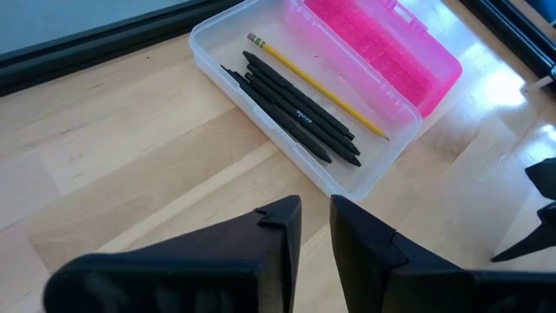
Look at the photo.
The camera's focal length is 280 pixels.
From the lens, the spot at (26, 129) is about 213mm away.
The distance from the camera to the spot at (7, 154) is 201mm.
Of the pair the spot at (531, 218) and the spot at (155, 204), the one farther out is the spot at (531, 218).
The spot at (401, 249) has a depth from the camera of 65mm.
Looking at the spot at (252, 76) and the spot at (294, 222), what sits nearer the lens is the spot at (294, 222).
